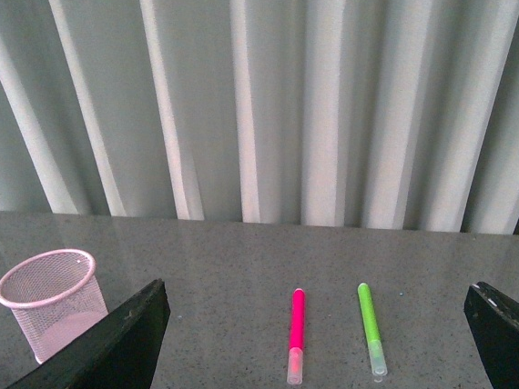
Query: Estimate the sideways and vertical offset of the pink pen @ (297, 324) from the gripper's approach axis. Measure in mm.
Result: Right 11 mm / down 267 mm.
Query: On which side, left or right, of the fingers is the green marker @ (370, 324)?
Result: Right.
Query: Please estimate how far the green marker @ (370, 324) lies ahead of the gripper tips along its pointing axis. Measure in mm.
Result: Around 229 mm.
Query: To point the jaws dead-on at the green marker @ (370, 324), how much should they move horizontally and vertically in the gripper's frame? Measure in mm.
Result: Right 98 mm / down 264 mm.
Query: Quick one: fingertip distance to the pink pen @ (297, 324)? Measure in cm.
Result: Around 35.4 cm.
